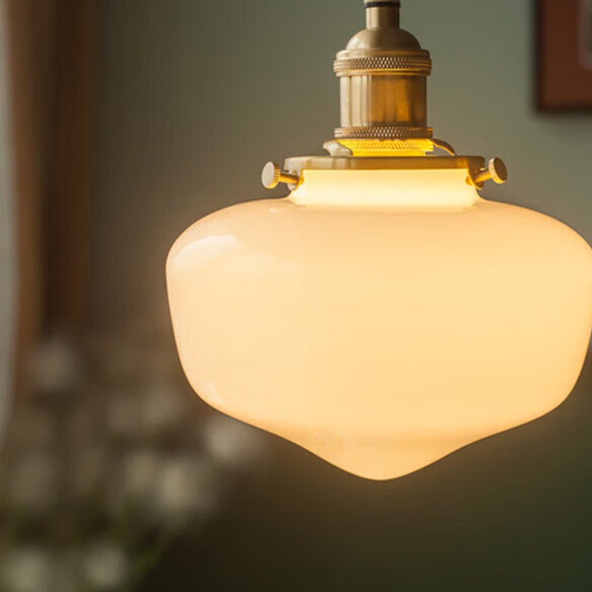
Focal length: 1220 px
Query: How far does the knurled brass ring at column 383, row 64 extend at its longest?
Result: 4.8 centimetres
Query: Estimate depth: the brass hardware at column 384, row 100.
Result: 58.1 centimetres
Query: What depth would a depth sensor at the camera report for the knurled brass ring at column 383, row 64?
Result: 58.3 centimetres
